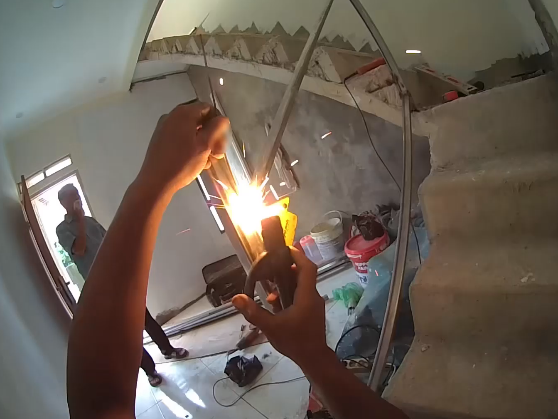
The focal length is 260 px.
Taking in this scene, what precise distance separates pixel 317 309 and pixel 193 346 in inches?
84.23

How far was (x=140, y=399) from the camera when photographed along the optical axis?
4.466ft

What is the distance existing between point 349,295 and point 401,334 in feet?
1.733

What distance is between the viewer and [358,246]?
1.645m

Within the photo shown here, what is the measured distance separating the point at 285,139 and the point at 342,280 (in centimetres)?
145.3

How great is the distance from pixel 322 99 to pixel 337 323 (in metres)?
1.816

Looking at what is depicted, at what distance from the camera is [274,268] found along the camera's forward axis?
32.0cm

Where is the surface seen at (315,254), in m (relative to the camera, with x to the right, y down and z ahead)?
(0.366, 0.447, 2.496)

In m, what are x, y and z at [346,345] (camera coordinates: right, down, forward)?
(0.365, 0.736, 1.218)

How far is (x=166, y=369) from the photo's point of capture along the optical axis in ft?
5.485

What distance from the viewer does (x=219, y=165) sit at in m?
0.352

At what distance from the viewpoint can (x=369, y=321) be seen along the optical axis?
3.861 feet

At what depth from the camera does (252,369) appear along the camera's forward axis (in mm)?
1327

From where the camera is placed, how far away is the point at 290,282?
1.070ft

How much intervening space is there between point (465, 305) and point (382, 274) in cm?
65.6

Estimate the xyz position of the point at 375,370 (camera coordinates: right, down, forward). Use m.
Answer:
(0.256, 0.425, 0.546)

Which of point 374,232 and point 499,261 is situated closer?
point 499,261

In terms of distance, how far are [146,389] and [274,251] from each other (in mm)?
2110

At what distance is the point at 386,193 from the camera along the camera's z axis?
1966 mm
